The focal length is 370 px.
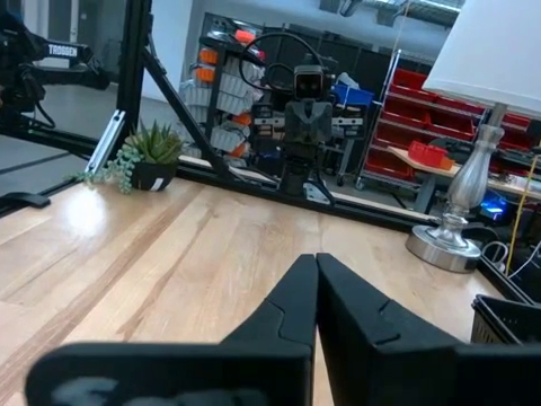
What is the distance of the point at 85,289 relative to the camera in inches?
14.42

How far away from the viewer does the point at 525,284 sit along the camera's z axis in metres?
2.52

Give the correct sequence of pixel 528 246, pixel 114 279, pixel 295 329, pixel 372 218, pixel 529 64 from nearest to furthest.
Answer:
1. pixel 295 329
2. pixel 114 279
3. pixel 529 64
4. pixel 372 218
5. pixel 528 246

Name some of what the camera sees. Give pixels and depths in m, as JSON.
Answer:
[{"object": "white-shaded lamp", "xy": [519, 51], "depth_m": 0.492}, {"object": "wooden table", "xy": [120, 271], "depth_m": 0.411}, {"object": "potted plant", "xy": [143, 156], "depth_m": 0.616}]

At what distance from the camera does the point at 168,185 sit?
713 millimetres

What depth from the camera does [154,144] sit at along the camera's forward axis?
620 millimetres

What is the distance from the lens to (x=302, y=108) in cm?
56.9

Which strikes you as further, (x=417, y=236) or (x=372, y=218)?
(x=372, y=218)

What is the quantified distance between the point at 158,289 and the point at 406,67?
14.859ft

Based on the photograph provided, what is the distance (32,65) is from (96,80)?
0.771 ft

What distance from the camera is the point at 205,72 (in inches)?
102.70

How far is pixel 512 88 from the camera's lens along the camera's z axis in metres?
0.49

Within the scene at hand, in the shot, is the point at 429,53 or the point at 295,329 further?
the point at 429,53

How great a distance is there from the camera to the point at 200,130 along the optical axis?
0.74m

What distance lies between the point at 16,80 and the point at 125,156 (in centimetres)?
30.6

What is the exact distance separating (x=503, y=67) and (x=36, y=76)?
0.84 metres

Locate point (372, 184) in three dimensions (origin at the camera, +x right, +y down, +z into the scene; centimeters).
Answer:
(111.9, -20.3, 399.4)

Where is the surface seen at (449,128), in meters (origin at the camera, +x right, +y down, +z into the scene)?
(1.862, -0.781, 3.766)
